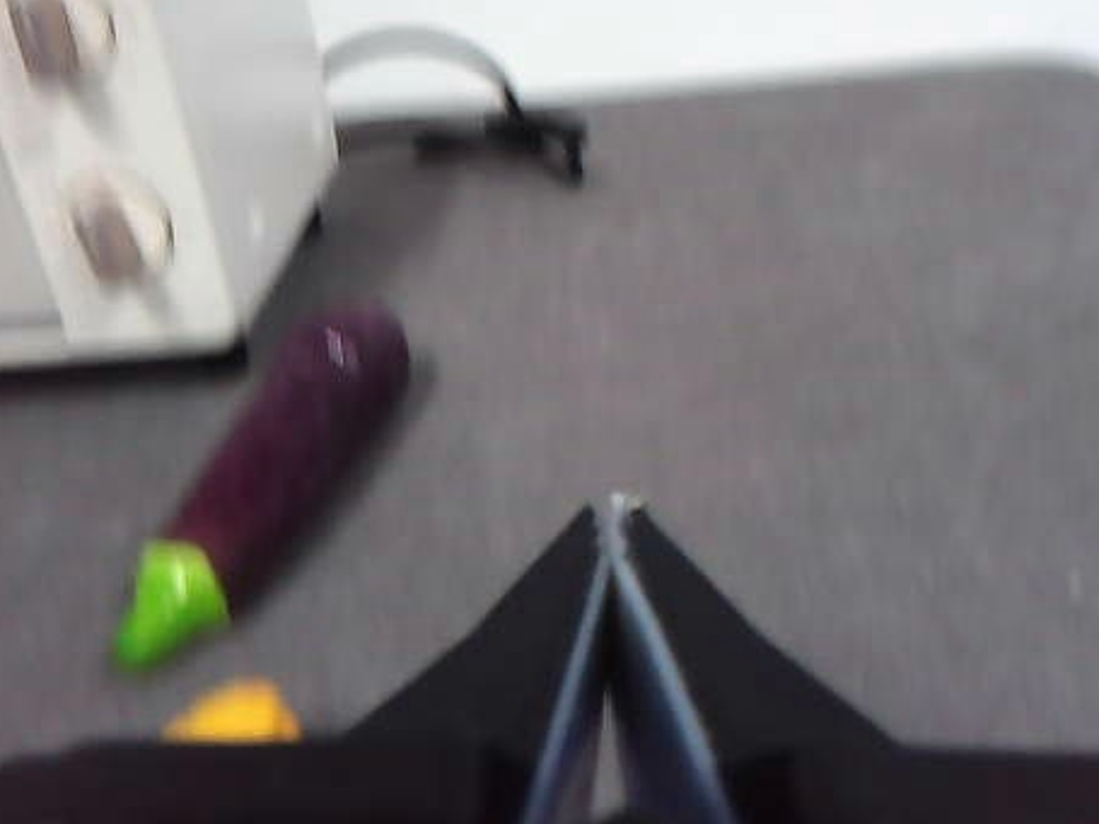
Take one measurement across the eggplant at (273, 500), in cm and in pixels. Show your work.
Physical span ~ 3.8 cm
Endpoints: (210, 458), (312, 527)
Span in pixels = sqrt((312 - 210)**2 + (527 - 458)**2) = 123 px
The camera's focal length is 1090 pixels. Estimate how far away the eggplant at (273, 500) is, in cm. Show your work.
Depth = focal length * physical span / span in pixels = 1090 * 3.8 / 123 = 33.7 cm
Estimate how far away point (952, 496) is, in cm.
35.6
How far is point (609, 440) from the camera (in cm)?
39.4
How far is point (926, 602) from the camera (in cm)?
31.4
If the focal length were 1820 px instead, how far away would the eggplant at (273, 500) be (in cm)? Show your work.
Depth = focal length * physical span / span in pixels = 1820 * 3.8 / 123 = 56.2 cm
